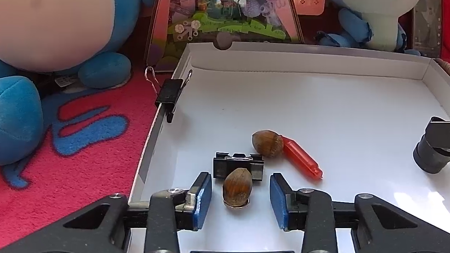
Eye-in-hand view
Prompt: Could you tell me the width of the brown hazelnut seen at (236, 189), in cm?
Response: About 1.8 cm

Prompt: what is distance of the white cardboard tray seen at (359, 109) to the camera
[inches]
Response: About 9.6 in

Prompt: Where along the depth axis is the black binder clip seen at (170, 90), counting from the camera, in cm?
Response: About 20.4 cm

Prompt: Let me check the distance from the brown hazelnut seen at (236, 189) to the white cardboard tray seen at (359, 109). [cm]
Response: About 15.4 cm

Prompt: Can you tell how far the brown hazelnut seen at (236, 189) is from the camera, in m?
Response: About 0.157 m

